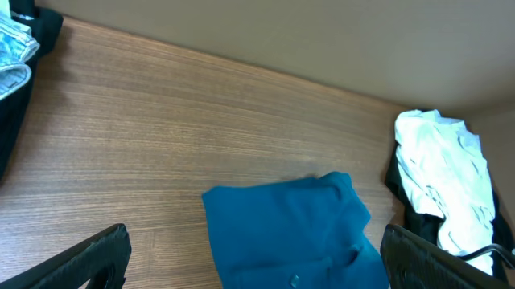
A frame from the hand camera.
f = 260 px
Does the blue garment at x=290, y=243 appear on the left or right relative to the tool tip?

Going by the photo, right.

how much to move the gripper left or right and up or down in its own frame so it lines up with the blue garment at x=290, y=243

Move 47 millimetres to the right and 219 millimetres down.

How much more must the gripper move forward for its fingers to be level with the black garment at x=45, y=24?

Around 270 millimetres to go.

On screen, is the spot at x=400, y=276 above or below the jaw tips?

In the picture, the spot at x=400, y=276 is below the jaw tips.

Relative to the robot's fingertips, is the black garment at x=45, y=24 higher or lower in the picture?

The black garment at x=45, y=24 is higher in the picture.

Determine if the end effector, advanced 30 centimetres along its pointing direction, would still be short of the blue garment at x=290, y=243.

No.

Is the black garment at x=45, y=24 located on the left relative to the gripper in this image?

Yes.

